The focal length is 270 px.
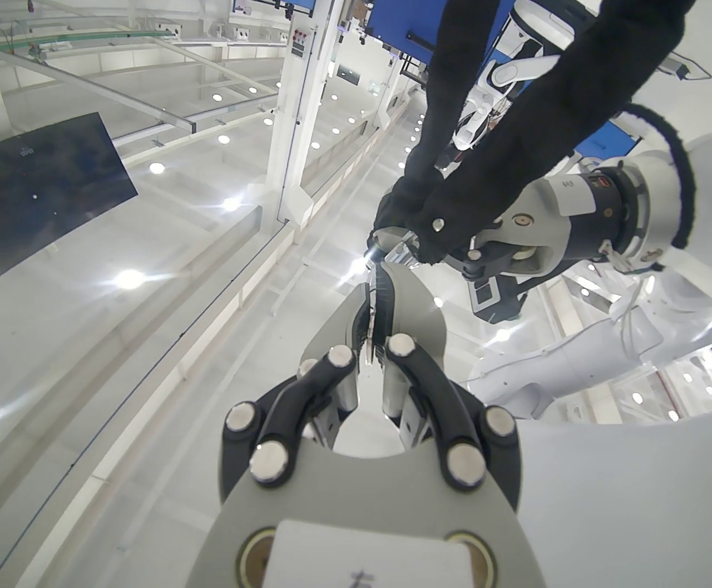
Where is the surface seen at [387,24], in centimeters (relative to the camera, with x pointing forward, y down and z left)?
(79.3, -82.3, -9.8)

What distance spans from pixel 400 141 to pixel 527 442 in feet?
24.15

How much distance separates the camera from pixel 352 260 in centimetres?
497.7

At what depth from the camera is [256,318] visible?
4275 millimetres

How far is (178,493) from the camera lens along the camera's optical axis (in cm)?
276.8

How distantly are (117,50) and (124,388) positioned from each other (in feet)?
17.29

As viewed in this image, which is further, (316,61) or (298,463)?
(316,61)

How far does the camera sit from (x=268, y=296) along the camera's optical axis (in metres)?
4.52

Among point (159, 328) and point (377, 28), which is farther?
point (159, 328)

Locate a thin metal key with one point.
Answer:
[372, 275]

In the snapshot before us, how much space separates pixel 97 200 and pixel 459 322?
5.07m

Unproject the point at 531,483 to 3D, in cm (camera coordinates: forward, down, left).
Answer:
(29.9, 23.2, -20.6)

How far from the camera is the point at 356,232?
208.16 inches

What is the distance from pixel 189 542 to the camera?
251.9 cm

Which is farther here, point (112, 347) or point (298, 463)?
point (112, 347)

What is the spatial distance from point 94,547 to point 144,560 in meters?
0.55

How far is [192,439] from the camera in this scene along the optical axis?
10.133ft

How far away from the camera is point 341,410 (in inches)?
3.57
